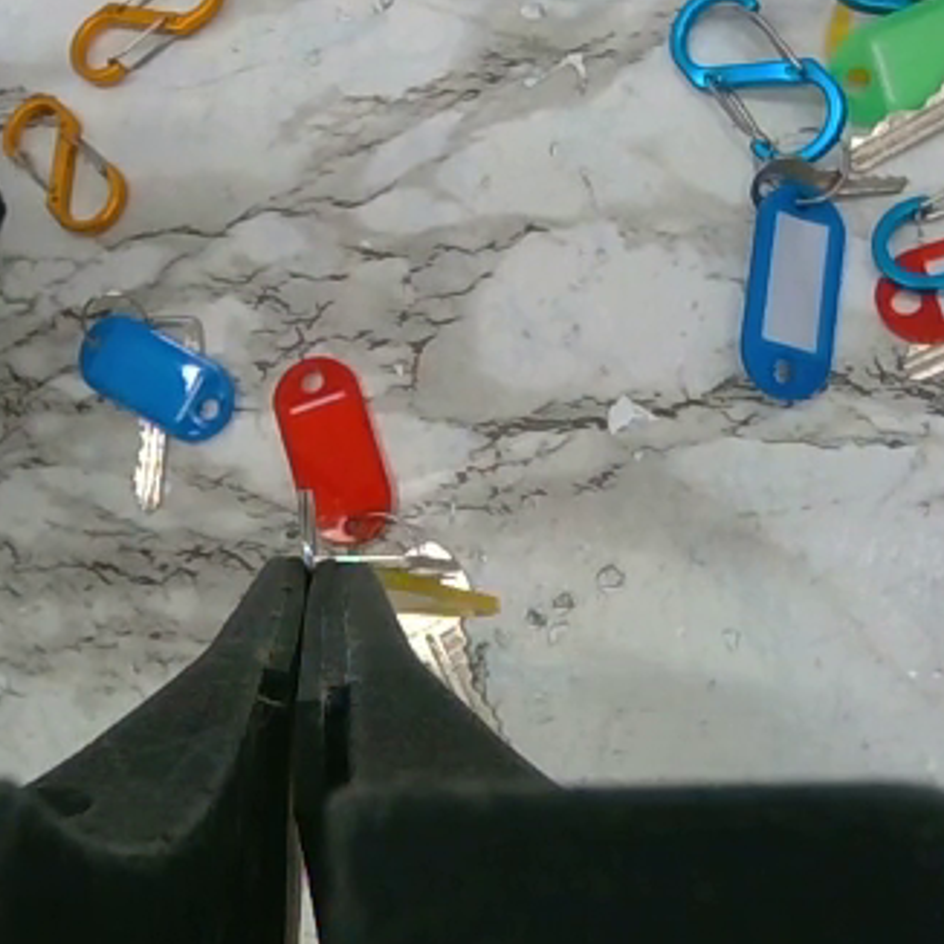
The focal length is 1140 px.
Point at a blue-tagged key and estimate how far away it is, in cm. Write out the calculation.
Pixel: (789, 325)
Endpoints: (781, 397), (804, 190)
Size in pixels = sqrt((804 - 781)^2 + (397 - 190)^2) = 208 px
True size ≈ 4.7 cm
Depth = focal length * true size / size in pixels = 1140 * 4.7 / 208 = 25.8 cm
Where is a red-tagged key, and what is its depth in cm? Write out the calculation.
Pixel: (319, 403)
Endpoints: (304, 359), (362, 541)
Size in pixels = sqrt((362 - 304)^2 + (541 - 359)^2) = 191 px
True size ≈ 4.9 cm
Depth = focal length * true size / size in pixels = 1140 * 4.9 / 191 = 29.2 cm
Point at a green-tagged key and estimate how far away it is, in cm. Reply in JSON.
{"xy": [893, 65], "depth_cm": 24.9}
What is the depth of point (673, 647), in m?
0.247
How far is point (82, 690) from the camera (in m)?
0.294
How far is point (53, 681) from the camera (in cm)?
29.7
